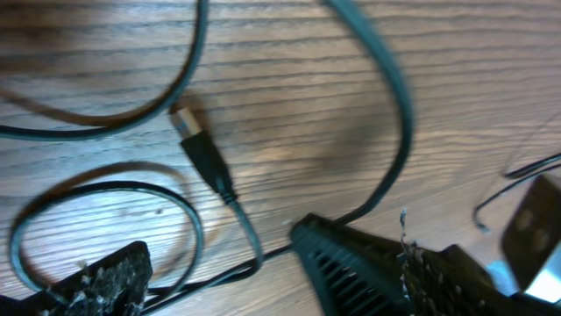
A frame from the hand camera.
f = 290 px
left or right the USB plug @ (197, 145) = left
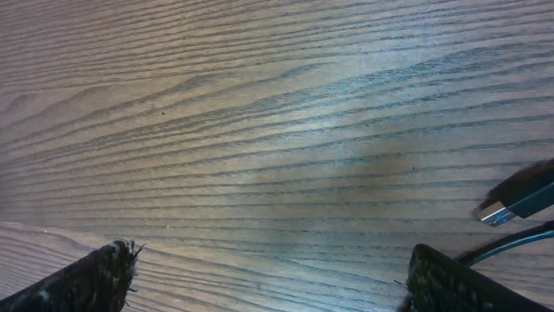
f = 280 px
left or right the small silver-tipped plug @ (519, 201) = right
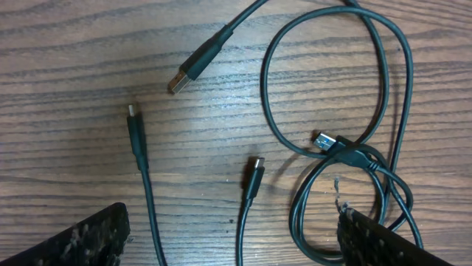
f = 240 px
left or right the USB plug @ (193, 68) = left
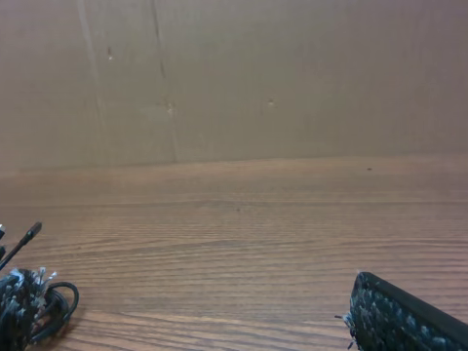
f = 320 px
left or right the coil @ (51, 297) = left
